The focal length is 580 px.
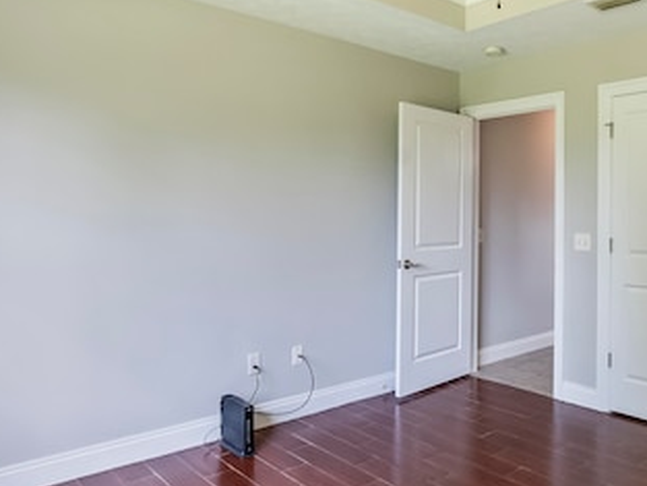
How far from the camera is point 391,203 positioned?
14.1 feet

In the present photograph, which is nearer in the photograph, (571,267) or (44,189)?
(44,189)

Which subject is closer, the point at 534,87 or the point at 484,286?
the point at 534,87

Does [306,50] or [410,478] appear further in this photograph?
[306,50]

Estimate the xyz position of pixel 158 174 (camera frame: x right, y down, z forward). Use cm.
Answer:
(-85, -38, 339)

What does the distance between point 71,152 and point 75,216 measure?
316 mm

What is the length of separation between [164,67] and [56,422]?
187 cm

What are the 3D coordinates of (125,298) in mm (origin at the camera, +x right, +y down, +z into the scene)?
(-979, 276, 3346)

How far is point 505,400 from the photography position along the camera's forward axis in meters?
4.00

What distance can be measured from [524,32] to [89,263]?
2.83 metres

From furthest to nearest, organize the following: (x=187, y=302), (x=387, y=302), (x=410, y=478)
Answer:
1. (x=387, y=302)
2. (x=187, y=302)
3. (x=410, y=478)

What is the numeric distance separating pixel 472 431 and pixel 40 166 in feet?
8.87

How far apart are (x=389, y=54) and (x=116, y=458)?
301 centimetres

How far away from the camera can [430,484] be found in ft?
9.41

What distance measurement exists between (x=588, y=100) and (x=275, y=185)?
7.03 feet

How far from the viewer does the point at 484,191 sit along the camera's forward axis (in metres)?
4.99

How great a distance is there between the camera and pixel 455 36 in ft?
12.0

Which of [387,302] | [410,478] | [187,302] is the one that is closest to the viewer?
[410,478]

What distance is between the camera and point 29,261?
122 inches

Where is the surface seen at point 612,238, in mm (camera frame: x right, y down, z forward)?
(1896, -20, 3512)

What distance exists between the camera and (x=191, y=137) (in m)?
3.47

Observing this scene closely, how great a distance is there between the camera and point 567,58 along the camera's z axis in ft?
12.2

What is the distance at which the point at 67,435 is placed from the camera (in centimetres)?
325
